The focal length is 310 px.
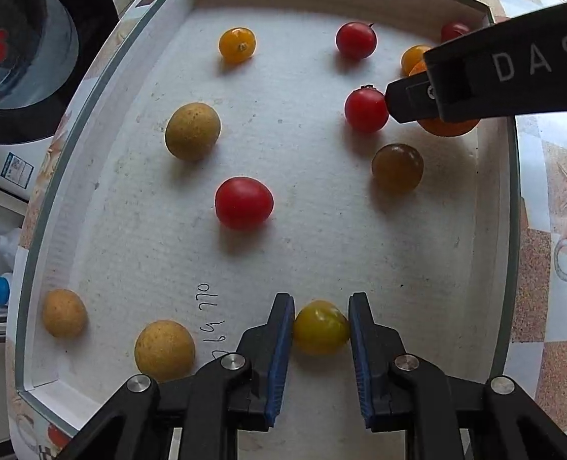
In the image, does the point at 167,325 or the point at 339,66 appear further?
the point at 339,66

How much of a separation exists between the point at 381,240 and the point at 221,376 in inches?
3.69

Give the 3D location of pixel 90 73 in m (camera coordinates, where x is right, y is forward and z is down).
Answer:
(-0.153, 0.184, -0.116)

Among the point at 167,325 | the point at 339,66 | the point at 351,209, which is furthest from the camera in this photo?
the point at 339,66

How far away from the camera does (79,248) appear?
148 millimetres

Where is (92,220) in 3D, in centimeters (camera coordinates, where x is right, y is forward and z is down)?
(-10.7, 15.1, -0.5)

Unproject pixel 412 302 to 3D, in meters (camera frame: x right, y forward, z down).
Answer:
(0.057, 0.130, 0.033)

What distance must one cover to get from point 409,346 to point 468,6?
0.211 m

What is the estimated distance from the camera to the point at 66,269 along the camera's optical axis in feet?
0.464

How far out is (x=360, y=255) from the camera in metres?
0.135

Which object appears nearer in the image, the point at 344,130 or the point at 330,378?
the point at 330,378

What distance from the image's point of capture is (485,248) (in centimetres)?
12.4

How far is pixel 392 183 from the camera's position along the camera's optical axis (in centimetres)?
12.9

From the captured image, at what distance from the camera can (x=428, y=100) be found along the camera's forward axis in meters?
0.101

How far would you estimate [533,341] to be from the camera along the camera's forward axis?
0.121m

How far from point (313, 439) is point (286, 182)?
0.397ft

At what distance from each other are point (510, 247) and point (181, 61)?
20.7 cm

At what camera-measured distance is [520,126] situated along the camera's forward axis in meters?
0.149

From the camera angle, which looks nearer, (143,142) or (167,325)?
(167,325)

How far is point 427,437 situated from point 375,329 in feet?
0.157

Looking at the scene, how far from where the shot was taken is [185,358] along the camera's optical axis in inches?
4.52

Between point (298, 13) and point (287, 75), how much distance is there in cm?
6.1

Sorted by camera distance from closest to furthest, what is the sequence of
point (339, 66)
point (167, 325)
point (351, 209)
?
point (167, 325), point (351, 209), point (339, 66)
